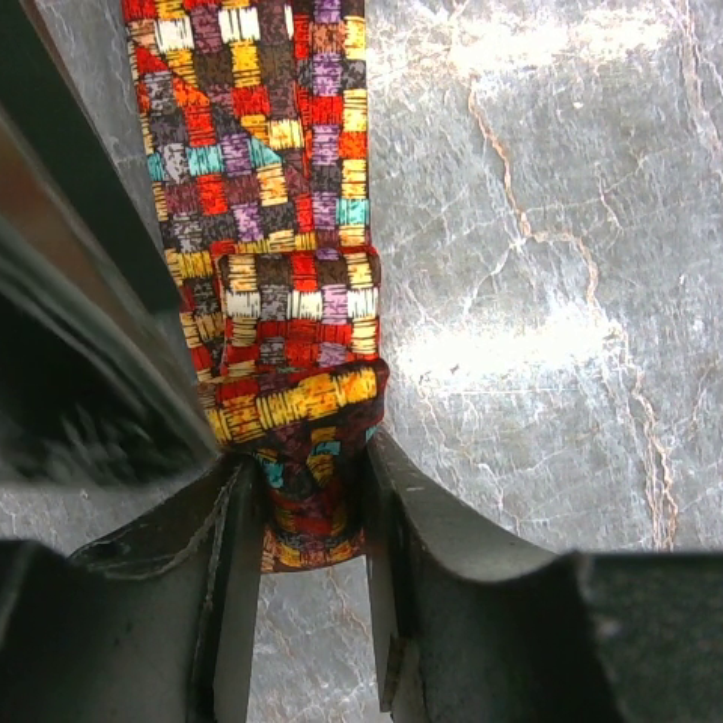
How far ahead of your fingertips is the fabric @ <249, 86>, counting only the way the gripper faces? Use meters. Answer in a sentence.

Depth-wise, along the approach, the fabric @ <249, 86> lies in front of the fingers by 0.04m.

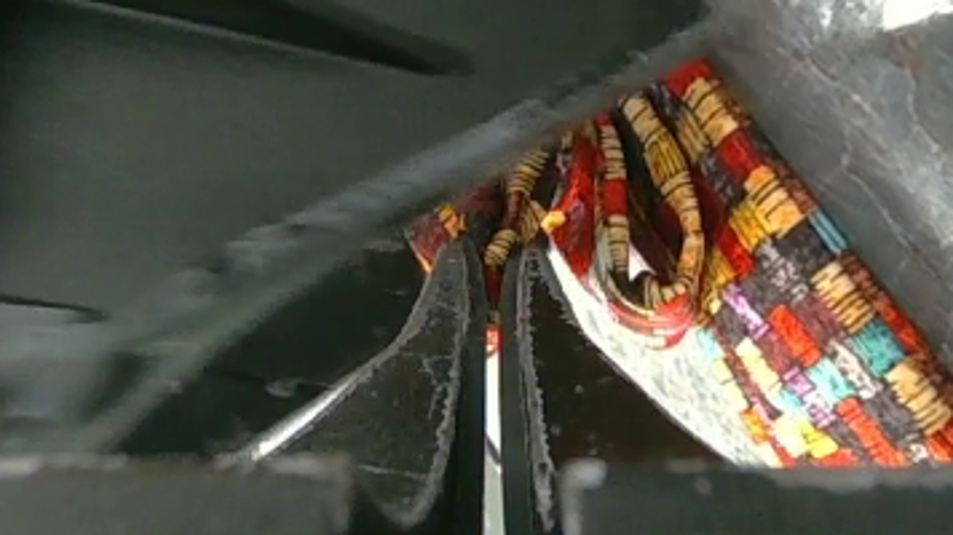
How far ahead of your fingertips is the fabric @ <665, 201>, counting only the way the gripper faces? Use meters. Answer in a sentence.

Depth-wise, along the approach, the fabric @ <665, 201> lies in front of the fingers by 0.01m.

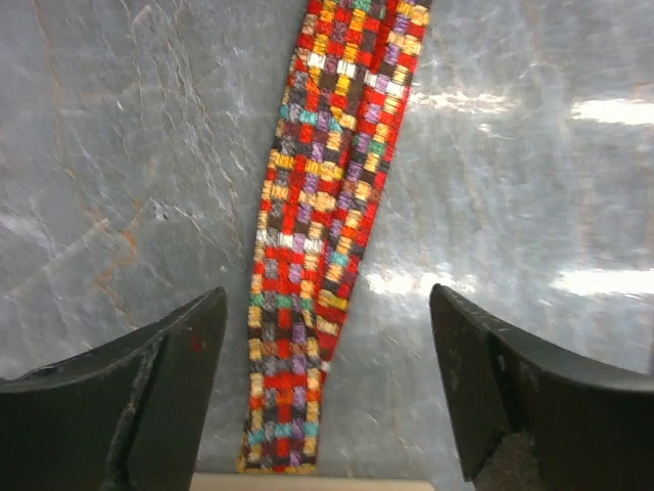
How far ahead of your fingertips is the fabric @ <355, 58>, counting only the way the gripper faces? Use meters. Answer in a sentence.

Depth-wise, along the approach, the fabric @ <355, 58> lies in front of the fingers by 0.10m.

